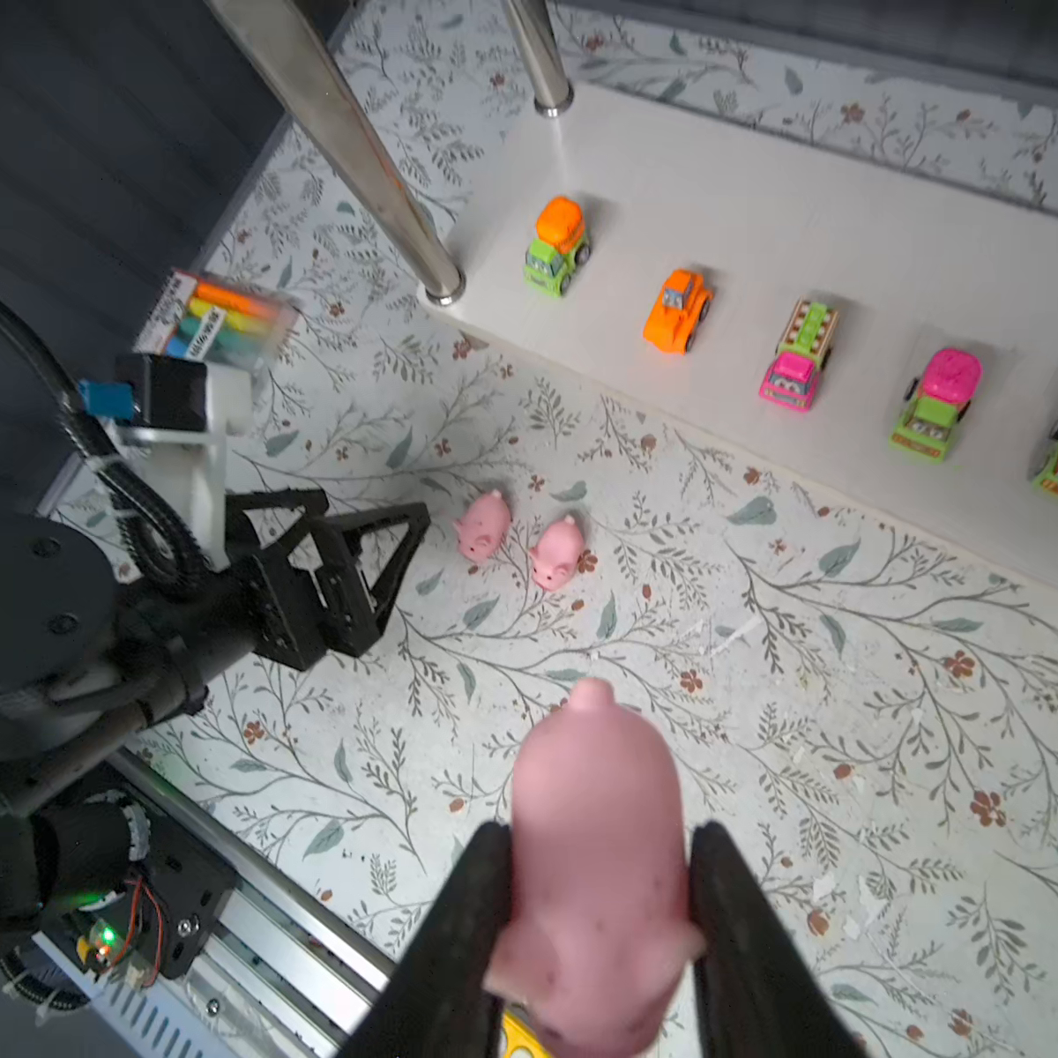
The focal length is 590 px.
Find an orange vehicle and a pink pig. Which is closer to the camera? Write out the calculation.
Orange vehicle: pixel (683, 299), depth ≈ 35.0 cm
Pink pig: pixel (595, 949), depth ≈ 7.8 cm
Depths: 7.8 < 35.0
Answer: pink pig
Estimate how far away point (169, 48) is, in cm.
53.8
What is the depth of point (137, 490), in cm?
24.6
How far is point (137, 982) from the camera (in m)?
0.393
